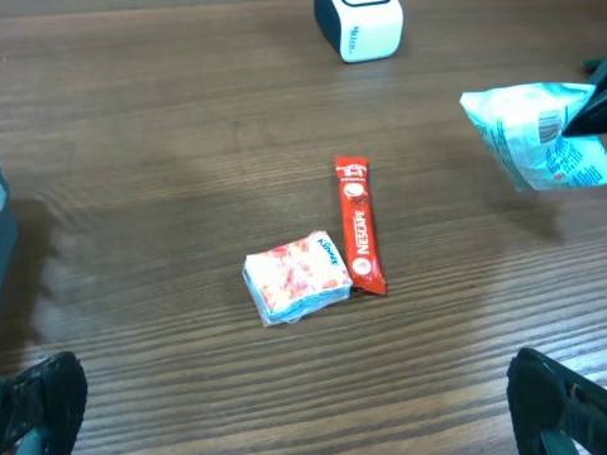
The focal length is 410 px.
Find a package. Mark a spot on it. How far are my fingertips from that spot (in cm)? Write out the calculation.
Where the fingertips would meet: at (294, 373), depth ≈ 9.5 cm
Package: at (520, 114), depth ≈ 28.9 cm
Forward = object depth − fingertip depth = 28.9 − 9.5 = 19.4 cm
Right of the fingertips ≈ 15.8 cm
Down from the fingertips ≈ -11.5 cm
Distance = √(forward² + right² + down²) = √(19.4² + 15.8² + (-11.5)²) = 27.5 cm
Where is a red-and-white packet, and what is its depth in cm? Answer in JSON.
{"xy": [352, 164], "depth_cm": 40.7}
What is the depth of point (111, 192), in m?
0.378
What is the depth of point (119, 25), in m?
0.557
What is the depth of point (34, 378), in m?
0.077
